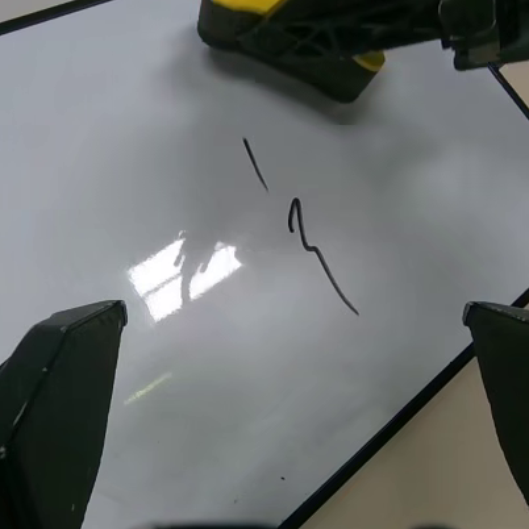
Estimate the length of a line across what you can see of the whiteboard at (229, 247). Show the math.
Physical size ≈ 19.5 cm
Edge pixels: (68, 15), (365, 442)
Size in the image = √((365 − 68)² + (442 − 15)²) = 520 px
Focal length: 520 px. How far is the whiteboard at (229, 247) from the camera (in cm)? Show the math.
Depth = focal length × physical size / size in the image = 520 × 19.5 / 520 = 19.5 cm
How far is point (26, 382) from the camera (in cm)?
6.6
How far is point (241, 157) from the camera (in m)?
0.208
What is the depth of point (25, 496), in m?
0.063
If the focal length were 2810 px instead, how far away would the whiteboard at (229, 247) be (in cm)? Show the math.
Depth = focal length × physical size / size in the image = 2810 × 19.5 / 520 = 105.4 cm
